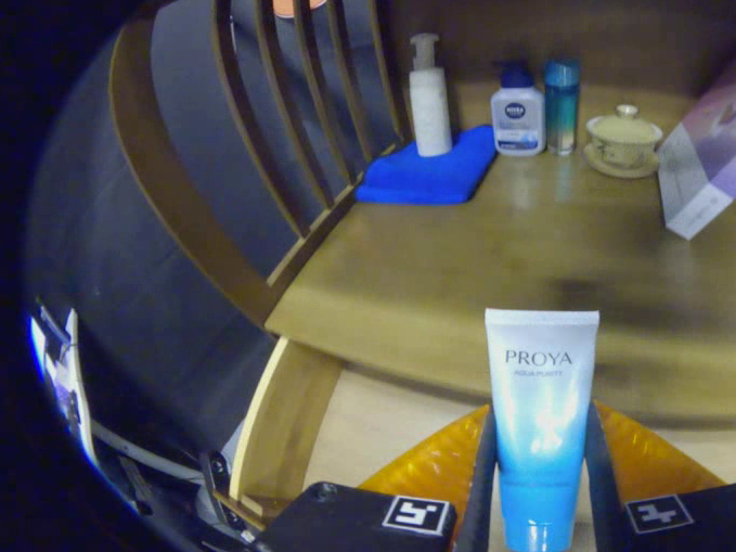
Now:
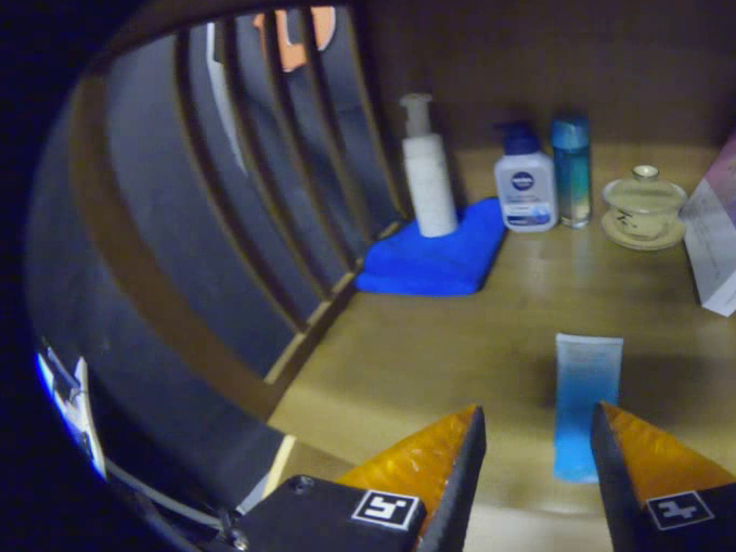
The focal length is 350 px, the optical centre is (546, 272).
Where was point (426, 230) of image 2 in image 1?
[423, 150]
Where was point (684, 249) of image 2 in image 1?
[656, 179]
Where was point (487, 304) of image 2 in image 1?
[474, 213]
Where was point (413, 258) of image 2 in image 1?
[410, 173]
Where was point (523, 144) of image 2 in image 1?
[518, 80]
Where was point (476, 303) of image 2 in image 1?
[464, 212]
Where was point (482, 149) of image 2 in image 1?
[481, 82]
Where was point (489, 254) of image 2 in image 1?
[479, 171]
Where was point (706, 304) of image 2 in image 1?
[669, 224]
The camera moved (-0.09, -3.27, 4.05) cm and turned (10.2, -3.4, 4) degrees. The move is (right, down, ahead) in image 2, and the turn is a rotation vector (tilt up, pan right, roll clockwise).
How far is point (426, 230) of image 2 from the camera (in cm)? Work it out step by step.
Match in image 1: (423, 150)
Lens distortion: too large to triangulate
Depth ≈ 37.8 cm
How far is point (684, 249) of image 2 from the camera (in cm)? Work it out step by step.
Match in image 1: (656, 179)
Lens distortion: too large to triangulate
Depth ≈ 33.2 cm
